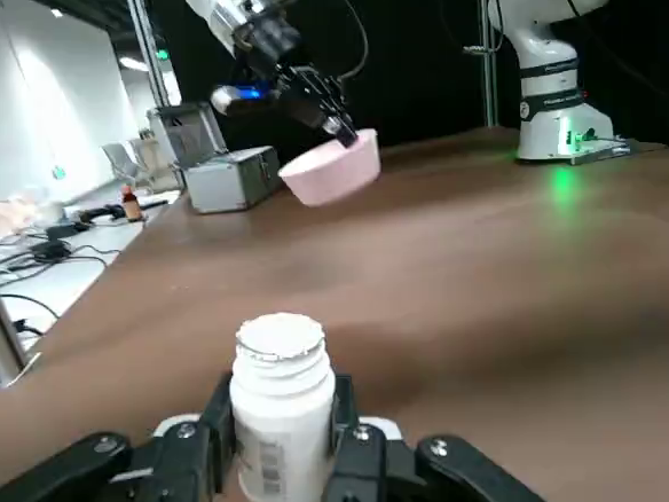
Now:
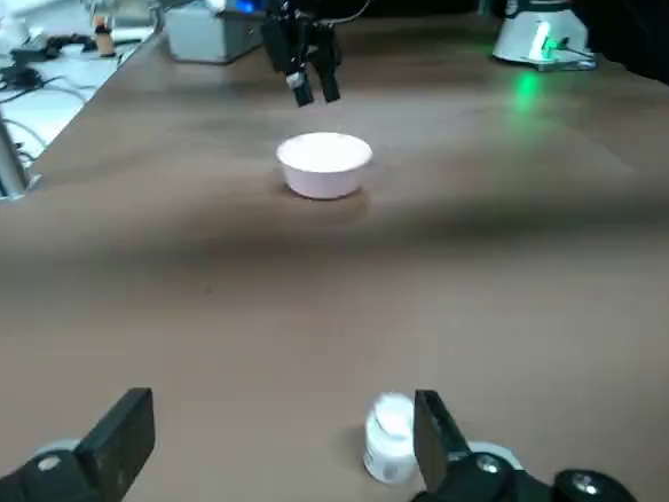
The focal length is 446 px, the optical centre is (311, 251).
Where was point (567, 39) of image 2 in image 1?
[592, 130]
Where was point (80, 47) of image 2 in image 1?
[109, 216]
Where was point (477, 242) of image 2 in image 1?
[572, 376]
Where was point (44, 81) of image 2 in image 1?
[71, 252]
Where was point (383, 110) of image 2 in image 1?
[412, 229]
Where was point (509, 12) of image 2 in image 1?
[523, 115]
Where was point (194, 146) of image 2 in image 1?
[210, 297]
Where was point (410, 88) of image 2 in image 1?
[437, 203]
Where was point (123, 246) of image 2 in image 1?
hidden
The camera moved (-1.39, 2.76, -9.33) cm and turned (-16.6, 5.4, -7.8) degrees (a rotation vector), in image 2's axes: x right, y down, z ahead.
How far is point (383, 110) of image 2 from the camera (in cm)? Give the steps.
In image 1: (412, 229)
Lens distortion: small
Without the rotation = (412, 229) rotated by (16.6, -5.4, 7.8) degrees = (384, 108)
Disparity in y = 108 - 110 = -2 px, too small to triangulate
Depth by eye ≈ 81.9 cm
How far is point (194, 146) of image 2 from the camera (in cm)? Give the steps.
In image 1: (210, 297)
Lens distortion: small
Without the rotation = (210, 297) rotated by (16.6, -5.4, 7.8) degrees = (166, 148)
Disparity in x = 166 - 194 = -28 px
Pixels from centre = 166 - 311 = -145 px
Depth = (focal length · move right - pixels from centre · move ahead) / disparity = (446 · (-1.39) - (-145) · (-9.33)) / (-28) = (-619.94 - 1352.85) / (-28) = -1972.79 / (-28) = 70.5 cm
